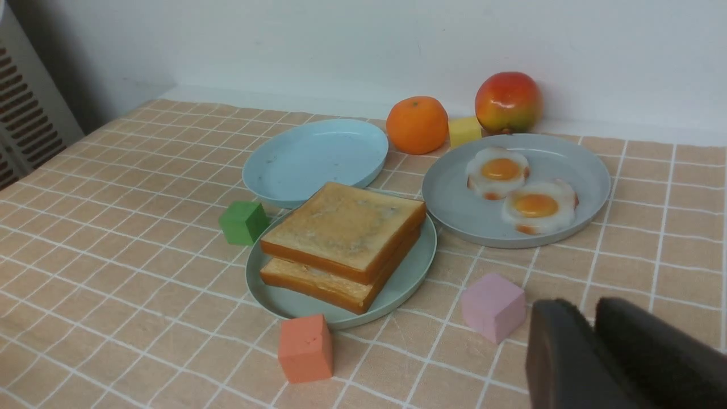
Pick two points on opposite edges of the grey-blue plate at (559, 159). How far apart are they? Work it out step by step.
Physical span: about 18.6 cm
Edge pixels: (423, 197), (610, 185)
Span in the image = sqrt((610 - 423)^2 + (197 - 185)^2) = 187 px
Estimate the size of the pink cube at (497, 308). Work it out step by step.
Physical span: about 4.7 cm
Edge pixels: (474, 283), (515, 329)
Span in the image = sqrt((515 - 474)^2 + (329 - 283)^2) = 62 px
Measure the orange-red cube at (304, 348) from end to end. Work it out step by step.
Physical span: about 5.1 cm
Edge pixels: (299, 317), (310, 381)
Span in the image = sqrt((310 - 299)^2 + (381 - 317)^2) = 65 px
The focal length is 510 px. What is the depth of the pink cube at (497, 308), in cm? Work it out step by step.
Distance = focal length * physical span / span in the image = 510 * 4.7 / 62 = 38.7 cm
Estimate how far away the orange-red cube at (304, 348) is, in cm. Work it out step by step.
Distance = focal length * physical span / span in the image = 510 * 5.1 / 65 = 40.0 cm
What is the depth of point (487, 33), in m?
0.64
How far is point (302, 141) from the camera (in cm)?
72.8
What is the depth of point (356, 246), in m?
0.46
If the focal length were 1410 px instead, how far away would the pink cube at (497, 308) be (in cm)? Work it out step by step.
Distance = focal length * physical span / span in the image = 1410 * 4.7 / 62 = 106.9 cm
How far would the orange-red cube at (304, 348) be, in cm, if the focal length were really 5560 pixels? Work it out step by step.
Distance = focal length * physical span / span in the image = 5560 * 5.1 / 65 = 436.2 cm
